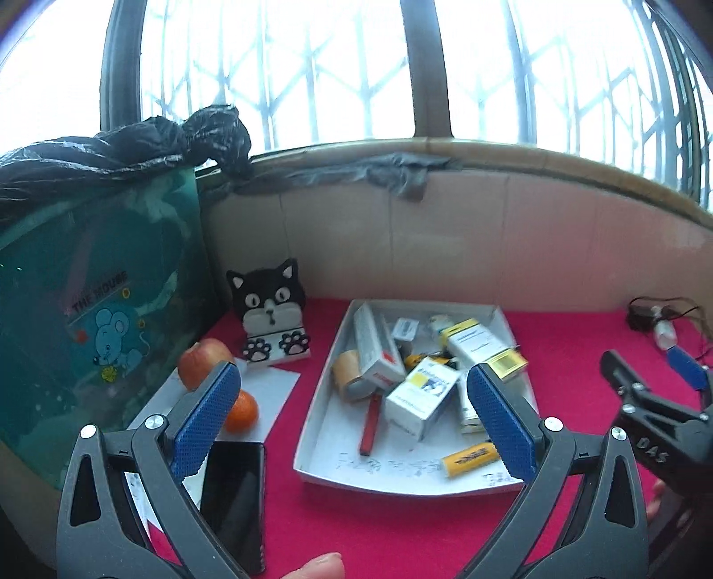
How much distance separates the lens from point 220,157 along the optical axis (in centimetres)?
37.5

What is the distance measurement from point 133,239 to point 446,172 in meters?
0.49

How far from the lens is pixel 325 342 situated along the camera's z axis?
42.7cm

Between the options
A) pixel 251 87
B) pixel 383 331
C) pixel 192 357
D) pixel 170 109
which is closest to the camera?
pixel 192 357

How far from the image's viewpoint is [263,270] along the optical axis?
1.345 feet

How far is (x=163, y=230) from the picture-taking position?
14.41 inches

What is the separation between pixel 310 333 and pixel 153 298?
270mm

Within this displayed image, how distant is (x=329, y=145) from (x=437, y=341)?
14.99 inches

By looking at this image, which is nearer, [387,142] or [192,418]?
[192,418]

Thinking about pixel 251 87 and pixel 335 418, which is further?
pixel 251 87

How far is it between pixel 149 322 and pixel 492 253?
57.2 centimetres

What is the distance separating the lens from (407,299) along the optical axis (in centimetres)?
49.9

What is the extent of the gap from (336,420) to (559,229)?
0.46m

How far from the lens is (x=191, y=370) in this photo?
28.5 cm

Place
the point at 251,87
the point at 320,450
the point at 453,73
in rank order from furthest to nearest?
the point at 251,87 → the point at 453,73 → the point at 320,450

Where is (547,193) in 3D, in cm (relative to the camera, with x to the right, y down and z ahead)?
(32.3, -16.3, 34.8)

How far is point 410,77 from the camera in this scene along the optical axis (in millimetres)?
419

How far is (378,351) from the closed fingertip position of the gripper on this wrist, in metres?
0.17

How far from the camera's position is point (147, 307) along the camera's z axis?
33.8cm

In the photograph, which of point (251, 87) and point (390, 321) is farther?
point (251, 87)

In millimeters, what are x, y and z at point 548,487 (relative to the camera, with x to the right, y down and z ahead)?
(47, 46, 40)

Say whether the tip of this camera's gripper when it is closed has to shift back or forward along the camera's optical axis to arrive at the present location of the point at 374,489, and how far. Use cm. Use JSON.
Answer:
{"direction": "forward", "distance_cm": 5.9}

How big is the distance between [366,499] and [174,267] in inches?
17.45

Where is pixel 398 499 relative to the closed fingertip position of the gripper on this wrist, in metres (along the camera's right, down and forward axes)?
(0.044, 0.167, 0.077)

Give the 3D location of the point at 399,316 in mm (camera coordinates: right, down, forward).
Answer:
(78, 40, 449)

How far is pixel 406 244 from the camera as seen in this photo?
0.45 metres

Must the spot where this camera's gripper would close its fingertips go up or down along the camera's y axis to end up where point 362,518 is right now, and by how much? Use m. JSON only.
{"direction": "down", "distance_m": 0.179}
